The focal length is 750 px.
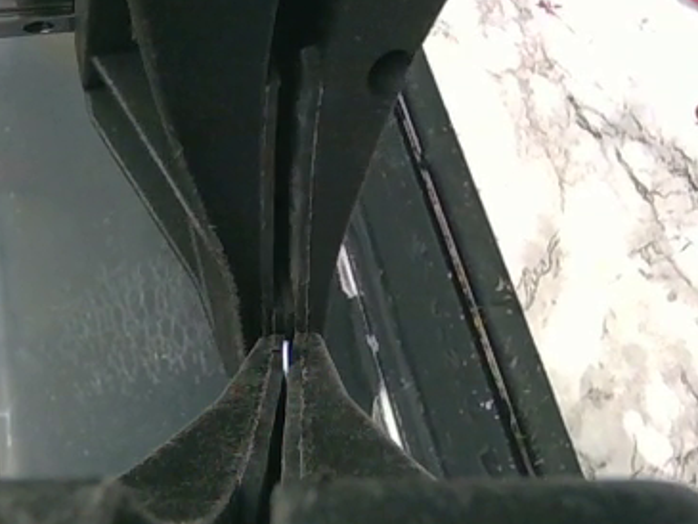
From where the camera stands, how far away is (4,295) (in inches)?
28.76

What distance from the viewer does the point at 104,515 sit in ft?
0.120

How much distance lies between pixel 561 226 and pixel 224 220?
11.46 inches

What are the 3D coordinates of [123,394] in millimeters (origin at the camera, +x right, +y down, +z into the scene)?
(-178, 105, 588)

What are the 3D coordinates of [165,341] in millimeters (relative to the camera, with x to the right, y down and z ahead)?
(-139, 60, 565)

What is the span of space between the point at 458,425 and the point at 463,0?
24.6 centimetres

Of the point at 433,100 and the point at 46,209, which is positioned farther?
the point at 46,209

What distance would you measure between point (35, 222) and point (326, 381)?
0.681 metres

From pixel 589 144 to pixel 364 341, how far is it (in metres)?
0.168

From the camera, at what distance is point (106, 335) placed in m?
0.615

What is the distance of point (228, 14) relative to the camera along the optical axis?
9.6cm

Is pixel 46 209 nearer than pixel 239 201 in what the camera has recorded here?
No

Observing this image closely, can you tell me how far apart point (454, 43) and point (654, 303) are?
0.632 feet

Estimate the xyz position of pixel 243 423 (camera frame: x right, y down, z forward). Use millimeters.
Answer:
(-13, 20, 95)

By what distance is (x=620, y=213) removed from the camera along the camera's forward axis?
1.207 feet

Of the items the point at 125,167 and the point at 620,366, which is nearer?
the point at 125,167

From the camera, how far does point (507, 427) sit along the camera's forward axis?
1.286 feet

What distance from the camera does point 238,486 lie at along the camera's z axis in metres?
0.074

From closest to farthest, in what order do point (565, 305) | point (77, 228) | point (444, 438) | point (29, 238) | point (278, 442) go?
point (278, 442)
point (565, 305)
point (444, 438)
point (77, 228)
point (29, 238)

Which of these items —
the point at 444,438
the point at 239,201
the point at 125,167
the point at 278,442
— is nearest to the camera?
the point at 278,442

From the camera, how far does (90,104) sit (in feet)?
0.511

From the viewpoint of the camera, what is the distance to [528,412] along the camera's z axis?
386mm
